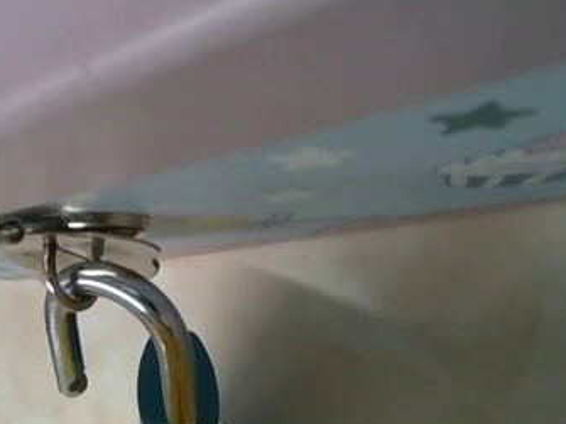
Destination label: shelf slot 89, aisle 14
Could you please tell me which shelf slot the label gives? Slot 89
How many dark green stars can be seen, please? One
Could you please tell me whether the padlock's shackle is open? Yes, it is open.
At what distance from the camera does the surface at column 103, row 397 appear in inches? 5.2 in
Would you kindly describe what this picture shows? A close-up of a pastel pink and blue box decorated with stars, with an open padlock hanging from its metal clasp above a pale beige surface.
